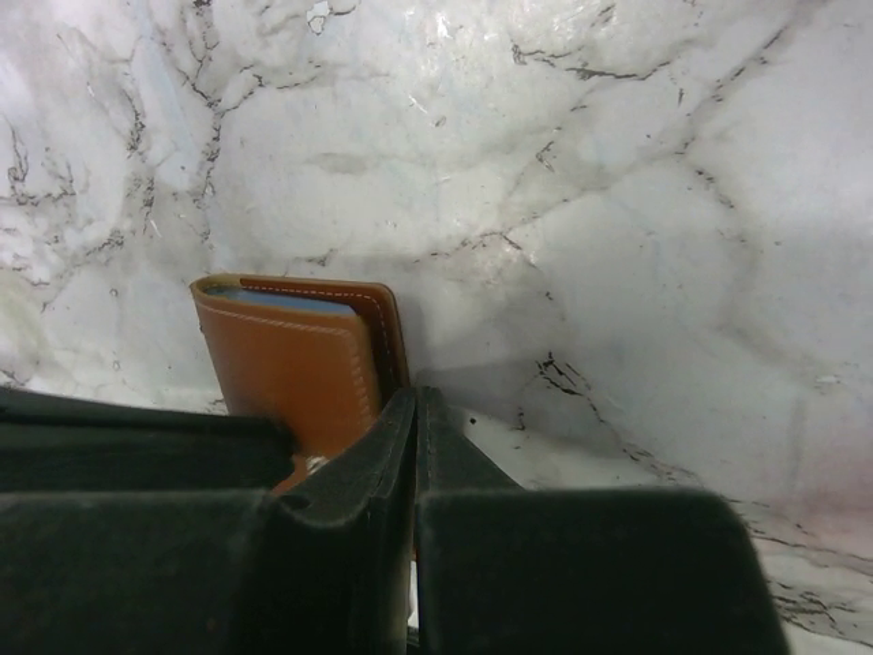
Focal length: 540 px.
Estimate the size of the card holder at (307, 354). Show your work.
Real size ≈ 5.3 cm
Edges: (300, 279), (300, 453)
Size in the image = 453 - 279 = 174 px
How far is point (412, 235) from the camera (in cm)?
13.6
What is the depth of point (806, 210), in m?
0.094
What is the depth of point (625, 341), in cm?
12.1
